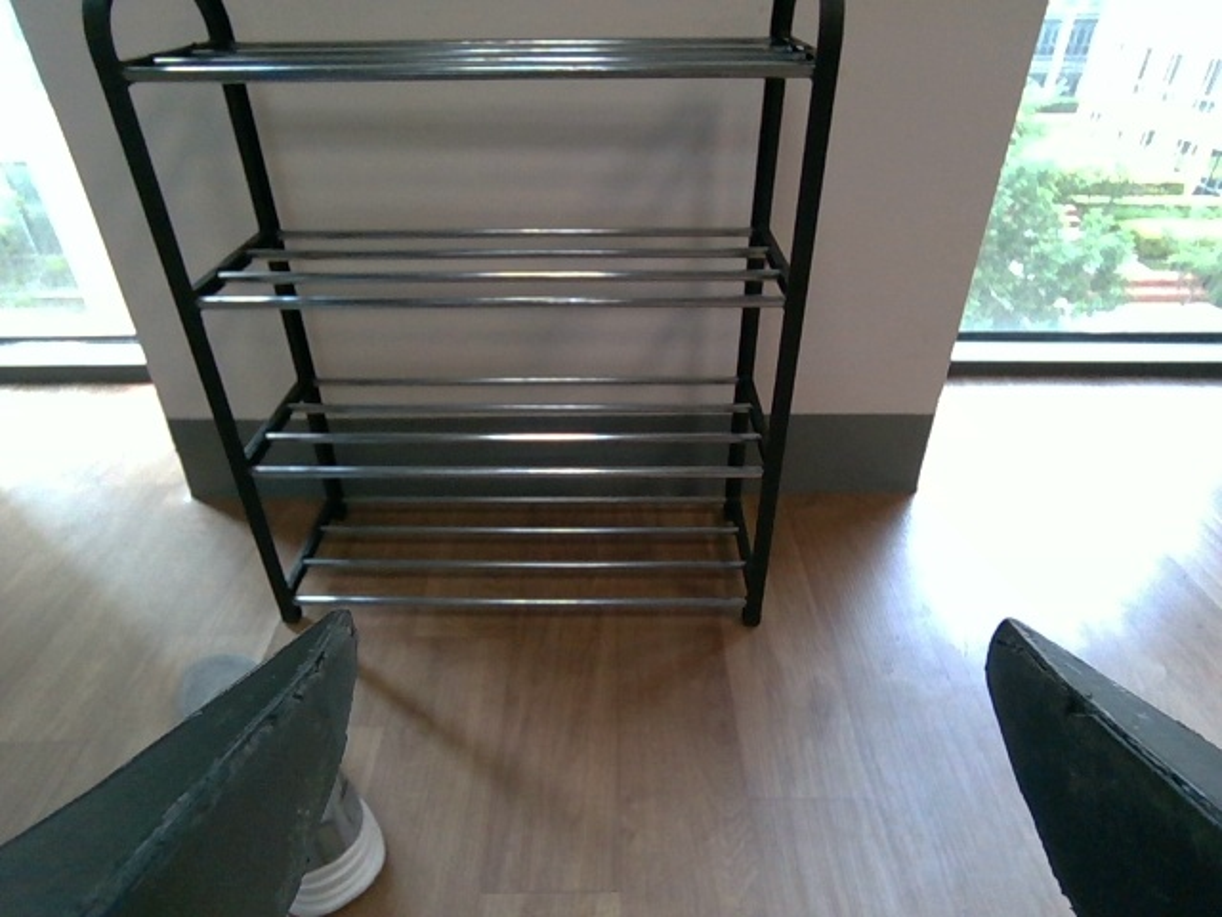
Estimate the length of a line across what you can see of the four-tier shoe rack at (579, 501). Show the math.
Real size ~ 46.9 cm
Edge pixels: (178, 312), (802, 312)
Size in the image = 802 - 178 = 624 px
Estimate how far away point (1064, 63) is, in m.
1.048
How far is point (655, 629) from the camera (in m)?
0.786
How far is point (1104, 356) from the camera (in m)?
1.231
